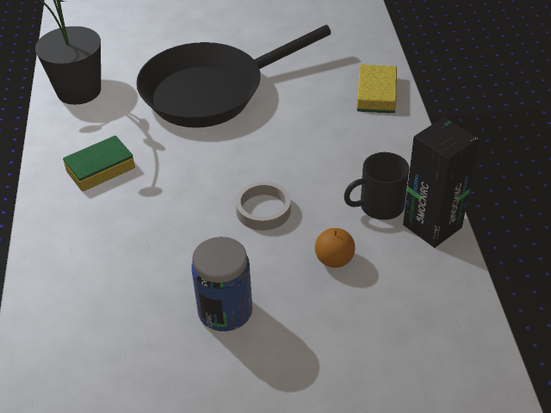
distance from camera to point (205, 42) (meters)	1.7
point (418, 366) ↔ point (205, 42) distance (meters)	0.8
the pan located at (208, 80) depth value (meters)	1.7
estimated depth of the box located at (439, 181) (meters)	1.3
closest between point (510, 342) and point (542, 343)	point (510, 342)
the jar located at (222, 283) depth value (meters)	1.2
